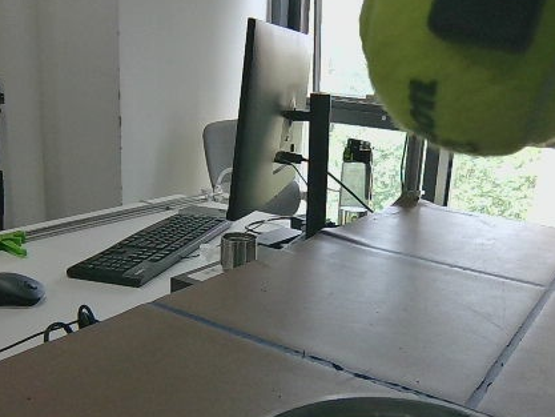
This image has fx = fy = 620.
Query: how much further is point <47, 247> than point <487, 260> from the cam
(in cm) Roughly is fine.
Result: Roughly 28 centimeters.
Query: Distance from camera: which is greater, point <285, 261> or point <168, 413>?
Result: Point <285, 261>.
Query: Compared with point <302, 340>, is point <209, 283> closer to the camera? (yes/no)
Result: No.
